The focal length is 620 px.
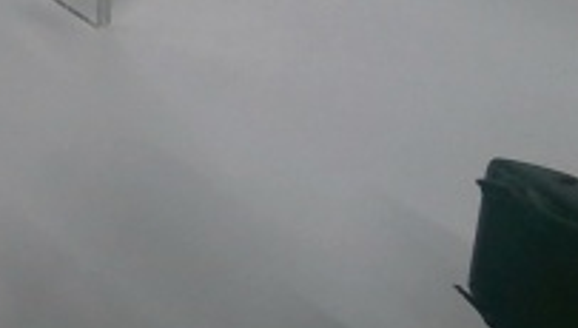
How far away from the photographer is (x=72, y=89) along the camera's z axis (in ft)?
0.494

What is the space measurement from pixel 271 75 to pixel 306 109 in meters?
0.014

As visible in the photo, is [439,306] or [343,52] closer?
[439,306]

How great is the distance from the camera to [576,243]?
8.1 cm

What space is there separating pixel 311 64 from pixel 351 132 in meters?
0.024

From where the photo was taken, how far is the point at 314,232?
13.7cm

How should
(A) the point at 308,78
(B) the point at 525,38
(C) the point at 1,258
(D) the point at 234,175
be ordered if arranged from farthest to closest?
1. (B) the point at 525,38
2. (A) the point at 308,78
3. (D) the point at 234,175
4. (C) the point at 1,258

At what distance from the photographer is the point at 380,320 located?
5.00 inches

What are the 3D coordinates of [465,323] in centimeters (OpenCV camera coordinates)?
(3.3, 3.1, 13.0)

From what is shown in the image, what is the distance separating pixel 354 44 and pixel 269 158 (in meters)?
0.048

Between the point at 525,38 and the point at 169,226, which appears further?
the point at 525,38

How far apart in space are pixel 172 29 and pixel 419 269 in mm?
89

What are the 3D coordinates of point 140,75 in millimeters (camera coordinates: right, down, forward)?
(-38, -23, 157)

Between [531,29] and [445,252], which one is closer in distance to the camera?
[445,252]

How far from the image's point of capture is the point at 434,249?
0.139 metres

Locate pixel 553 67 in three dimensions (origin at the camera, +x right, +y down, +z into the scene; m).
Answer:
(0.069, -0.026, 0.181)

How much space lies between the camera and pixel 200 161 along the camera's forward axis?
143 millimetres

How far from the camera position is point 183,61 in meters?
0.162

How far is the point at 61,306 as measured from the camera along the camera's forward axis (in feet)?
0.382

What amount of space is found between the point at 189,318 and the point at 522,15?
133mm

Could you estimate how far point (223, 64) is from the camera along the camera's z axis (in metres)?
0.164

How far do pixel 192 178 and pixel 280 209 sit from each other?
0.069 feet

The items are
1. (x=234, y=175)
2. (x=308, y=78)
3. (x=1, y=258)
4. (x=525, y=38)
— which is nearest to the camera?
(x=1, y=258)
